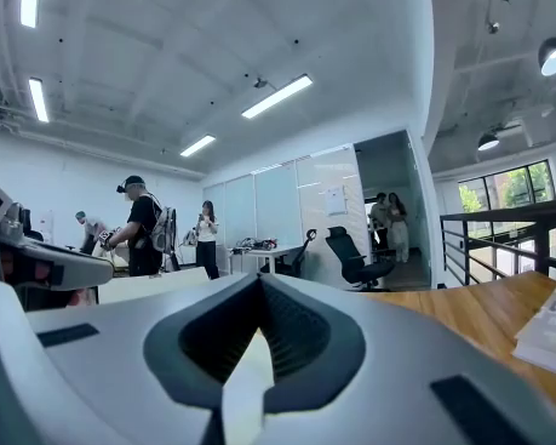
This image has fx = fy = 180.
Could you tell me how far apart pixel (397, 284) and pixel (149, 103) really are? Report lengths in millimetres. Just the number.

5769

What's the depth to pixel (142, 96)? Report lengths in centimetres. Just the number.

247.9

